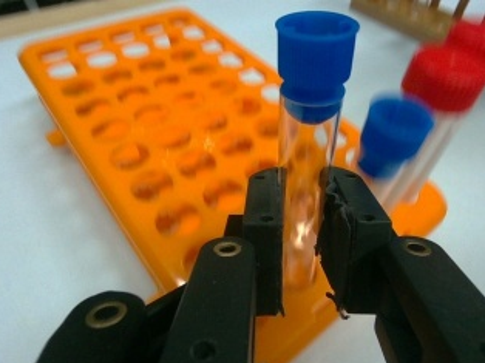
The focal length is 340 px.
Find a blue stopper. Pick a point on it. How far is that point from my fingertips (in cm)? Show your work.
Where the fingertips would meet: at (298, 208), depth: about 11.4 cm
Blue stopper: at (323, 42), depth: about 5.7 cm
Forward = object depth - fingertip depth = 5.7 - 11.4 = -5.7 cm
Right of the fingertips: about -0.1 cm
Down from the fingertips: about -3.2 cm
Total distance = sqrt(forward^2 + right^2 + down^2) = sqrt((-5.7)^2 + (-0.1)^2 + (-3.2)^2) = 6.5 cm
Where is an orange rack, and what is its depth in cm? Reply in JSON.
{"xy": [159, 96], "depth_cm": 18.8}
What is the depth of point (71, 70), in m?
0.21
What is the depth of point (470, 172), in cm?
23.5
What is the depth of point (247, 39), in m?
0.34
